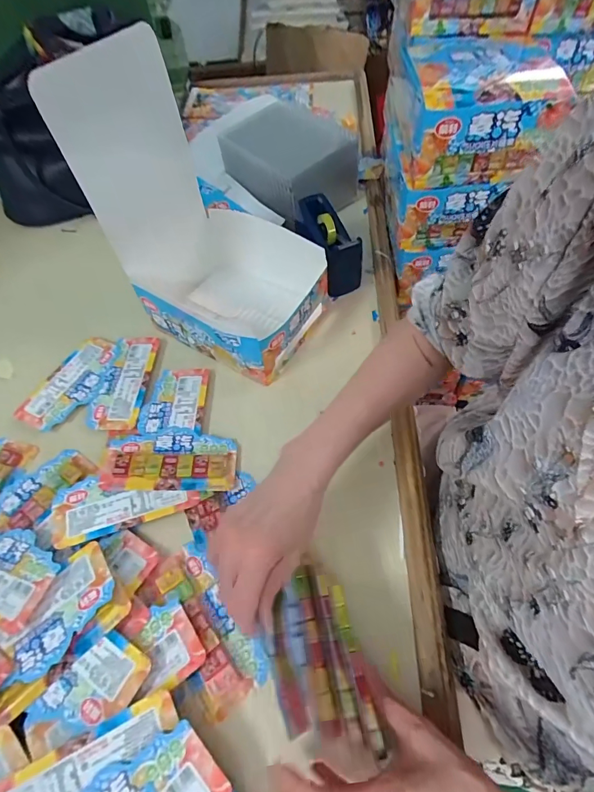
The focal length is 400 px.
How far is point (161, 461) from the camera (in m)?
0.451
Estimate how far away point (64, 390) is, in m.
0.540
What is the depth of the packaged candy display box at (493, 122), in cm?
49.6
